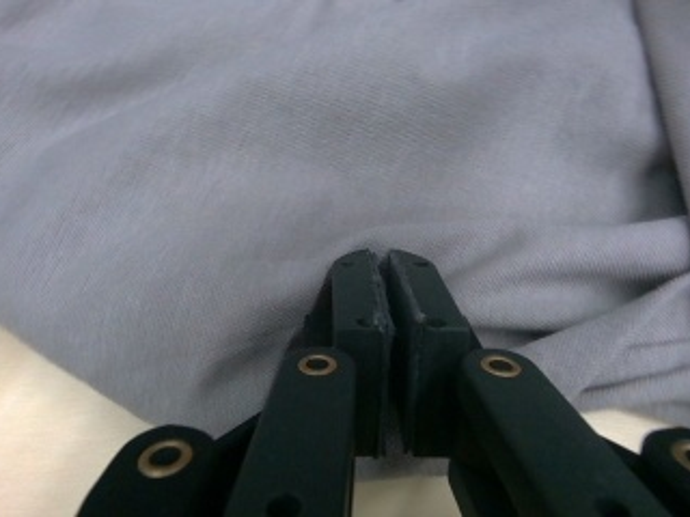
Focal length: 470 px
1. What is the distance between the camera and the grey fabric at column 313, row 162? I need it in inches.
~4.6 inches
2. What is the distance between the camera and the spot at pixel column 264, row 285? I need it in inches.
~3.9 inches
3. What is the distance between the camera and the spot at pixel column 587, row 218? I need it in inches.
~4.5 inches
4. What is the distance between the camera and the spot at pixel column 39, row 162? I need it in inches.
~4.6 inches
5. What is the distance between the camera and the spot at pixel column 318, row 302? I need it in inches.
~3.8 inches
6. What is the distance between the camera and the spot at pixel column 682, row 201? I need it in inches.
~4.6 inches
